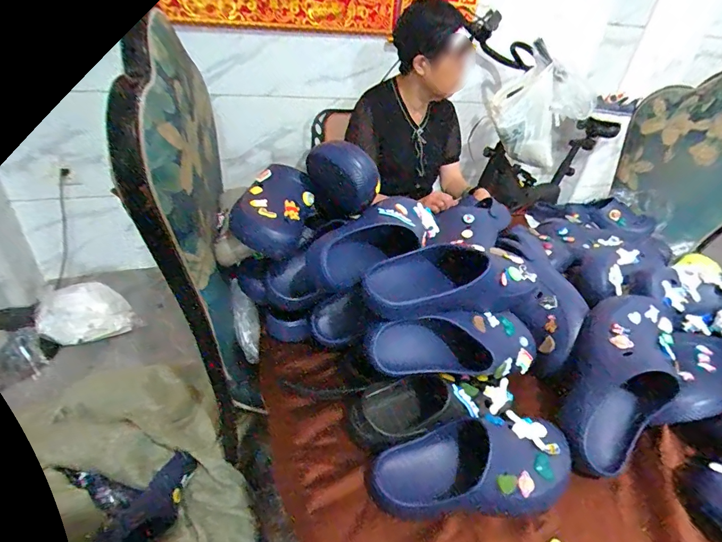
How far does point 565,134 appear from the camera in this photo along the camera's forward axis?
2.041 m

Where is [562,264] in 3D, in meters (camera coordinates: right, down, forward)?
(0.421, -0.014, 0.806)

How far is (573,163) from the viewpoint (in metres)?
2.116

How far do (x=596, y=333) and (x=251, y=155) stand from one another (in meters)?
1.532

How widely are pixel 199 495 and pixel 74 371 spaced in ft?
2.256

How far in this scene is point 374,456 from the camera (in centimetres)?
52.6

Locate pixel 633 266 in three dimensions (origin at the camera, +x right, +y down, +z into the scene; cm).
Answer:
(52.1, -0.9, 73.8)

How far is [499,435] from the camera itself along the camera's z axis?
502 mm

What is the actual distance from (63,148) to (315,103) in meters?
1.031

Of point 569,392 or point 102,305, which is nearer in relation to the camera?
point 569,392

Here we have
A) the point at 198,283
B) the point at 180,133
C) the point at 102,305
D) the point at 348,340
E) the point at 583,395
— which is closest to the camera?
the point at 180,133

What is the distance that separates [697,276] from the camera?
0.666m

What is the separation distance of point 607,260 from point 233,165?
1428mm

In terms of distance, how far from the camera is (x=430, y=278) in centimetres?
60.9

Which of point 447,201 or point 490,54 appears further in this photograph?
point 490,54

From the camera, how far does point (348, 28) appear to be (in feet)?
5.162

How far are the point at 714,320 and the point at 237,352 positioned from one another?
2.810 feet

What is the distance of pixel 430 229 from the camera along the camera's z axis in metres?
0.693

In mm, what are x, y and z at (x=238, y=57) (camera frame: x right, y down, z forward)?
(-421, -736, 1332)

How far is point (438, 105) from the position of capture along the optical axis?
1195mm

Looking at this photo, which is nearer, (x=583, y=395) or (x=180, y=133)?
(x=180, y=133)

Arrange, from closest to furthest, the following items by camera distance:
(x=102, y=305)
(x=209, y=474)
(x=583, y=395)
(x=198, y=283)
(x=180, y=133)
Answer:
(x=180, y=133) → (x=583, y=395) → (x=198, y=283) → (x=209, y=474) → (x=102, y=305)

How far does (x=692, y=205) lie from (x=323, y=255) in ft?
3.807
